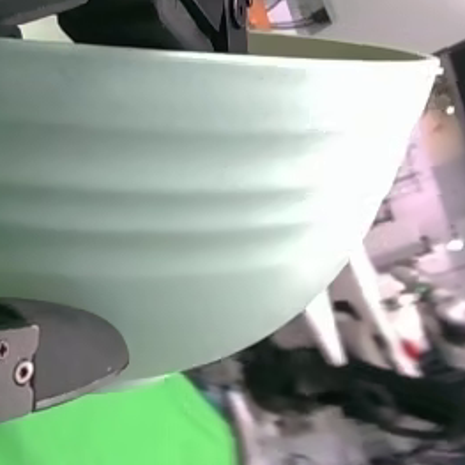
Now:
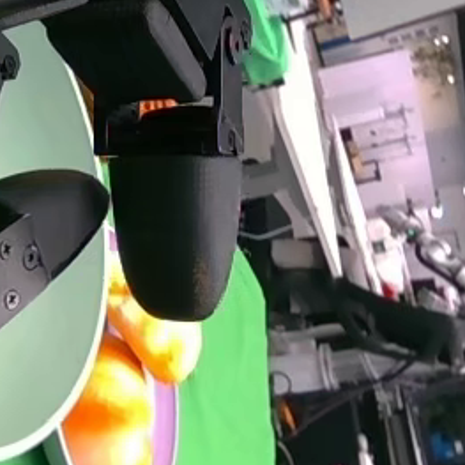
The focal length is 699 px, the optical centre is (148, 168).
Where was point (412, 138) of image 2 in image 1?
[420, 174]
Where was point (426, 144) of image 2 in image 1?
[435, 178]
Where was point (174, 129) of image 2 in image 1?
moved
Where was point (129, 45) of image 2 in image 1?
moved
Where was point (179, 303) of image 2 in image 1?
out of view
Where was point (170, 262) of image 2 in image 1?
out of view
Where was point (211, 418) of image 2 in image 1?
out of view
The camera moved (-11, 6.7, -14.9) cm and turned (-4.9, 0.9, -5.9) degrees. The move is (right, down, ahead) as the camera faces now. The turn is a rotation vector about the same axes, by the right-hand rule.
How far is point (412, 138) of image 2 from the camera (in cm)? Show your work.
In image 1: (420, 174)
Lens distortion: small
With the camera's turn undone = (420, 174) rotated by (4.9, -0.9, 5.9) degrees = (409, 142)
Parallax in y = 142 - 138 = 4 px, too small to triangulate
Estimated depth ~ 550.3 cm
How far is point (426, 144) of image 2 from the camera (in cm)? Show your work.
In image 1: (435, 178)
Lens distortion: small
With the camera's turn undone = (435, 178) rotated by (4.9, -0.9, 5.9) degrees = (423, 147)
Parallax in x = 423 - 426 = -3 px, too small to triangulate
Estimated depth ~ 560.3 cm
